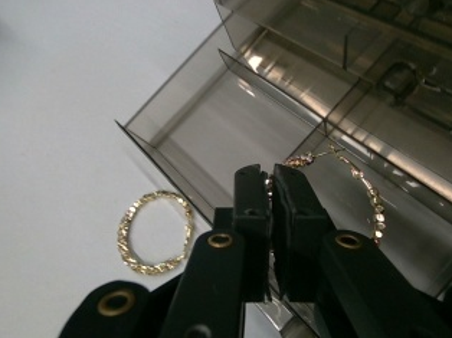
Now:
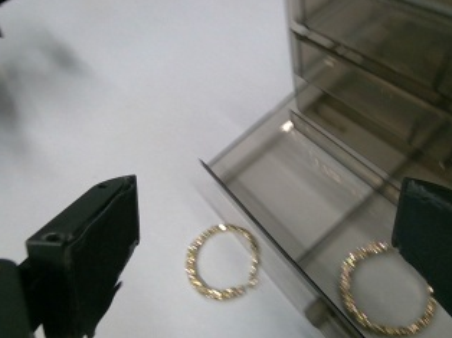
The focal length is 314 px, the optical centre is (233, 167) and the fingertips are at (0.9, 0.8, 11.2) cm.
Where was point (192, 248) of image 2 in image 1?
[124, 221]
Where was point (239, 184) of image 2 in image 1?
[172, 144]
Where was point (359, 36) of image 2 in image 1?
out of view
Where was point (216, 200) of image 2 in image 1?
[148, 165]
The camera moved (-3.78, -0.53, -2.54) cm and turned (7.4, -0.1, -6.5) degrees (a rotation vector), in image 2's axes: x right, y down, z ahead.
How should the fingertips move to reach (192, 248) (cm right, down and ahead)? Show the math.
Match in image 1: (124, 221)
Lens distortion: small
With the camera's turn undone = (124, 221) rotated by (-7.4, 0.1, 6.5) degrees = (114, 251)
Disparity in x = 114 - 192 = -78 px
Pixels from centre = 114 - 233 = -119 px
Depth = (focal length * move right - pixels from centre * move ahead) / disparity = (314 * (-3.78) - (-119) * (-2.54)) / (-78) = (-1186.92 - 302.26) / (-78) = -1489.18 / (-78) = 19.1 cm
Right of the camera = (x - centre x) * depth / focal length = (192 - 233) * 19.1 / 314 = -2.5 cm
Down from the camera = (y - centre y) * depth / focal length = (248 - 167) * 19.1 / 314 = 4.9 cm
Offset = (right, down, depth) - fingertips = (-2.5, 4.9, 19.1) - (0.9, 0.8, 11.2) = (-3.4, 4.1, 7.9) cm
Between the fingers? no
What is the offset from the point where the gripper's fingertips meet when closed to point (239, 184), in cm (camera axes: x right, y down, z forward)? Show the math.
Match in image 1: (172, 144)
Lens distortion: small
With the camera's turn undone = (172, 144) rotated by (-7.4, 0.1, 6.5) degrees = (173, 178)
Disparity in x = 173 - 239 = -66 px
Pixels from centre = 173 - 233 = -60 px
Depth = (focal length * move right - pixels from centre * move ahead) / disparity = (314 * (-3.78) - (-60) * (-2.54)) / (-66) = (-1186.92 - 152.4) / (-66) = -1339.32 / (-66) = 20.3 cm
Right of the camera = (x - centre x) * depth / focal length = (239 - 233) * 20.3 / 314 = 0.4 cm
Down from the camera = (y - centre y) * depth / focal length = (184 - 167) * 20.3 / 314 = 1.1 cm
Offset = (right, down, depth) - fingertips = (0.4, 1.1, 20.3) - (0.9, 0.8, 11.2) = (-0.5, 0.3, 9.1) cm
Between the fingers? no
